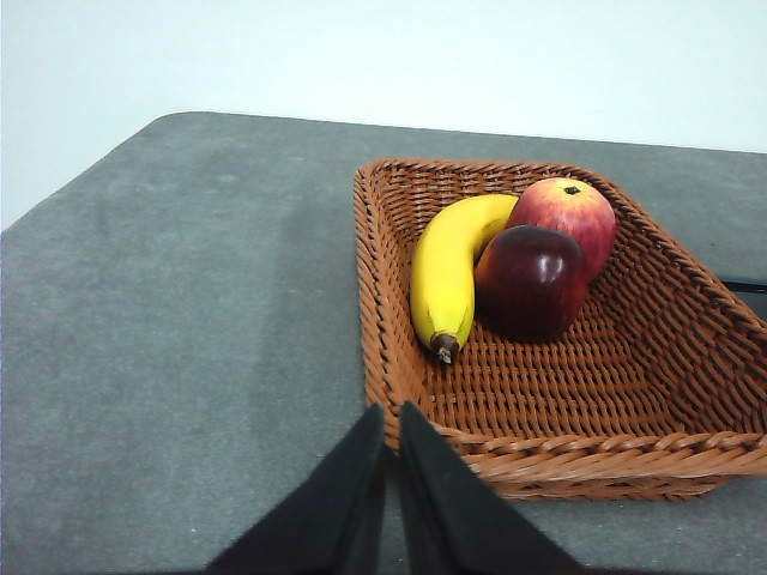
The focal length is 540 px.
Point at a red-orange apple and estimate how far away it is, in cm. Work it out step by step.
Location: (563, 204)
Endpoints: (526, 190), (610, 247)
Size in pixels = sqrt((610 - 526)**2 + (247 - 190)**2) = 102 px
Physical size ~ 6.5 cm
Distance = focal length * physical size / size in pixels = 540 * 6.5 / 102 = 34.4 cm
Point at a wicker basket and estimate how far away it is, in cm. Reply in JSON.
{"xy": [642, 404], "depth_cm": 29.2}
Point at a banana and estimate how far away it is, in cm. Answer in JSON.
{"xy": [459, 232], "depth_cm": 35.8}
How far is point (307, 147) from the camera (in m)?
0.63
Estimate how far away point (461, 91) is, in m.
0.69
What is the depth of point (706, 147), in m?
0.73
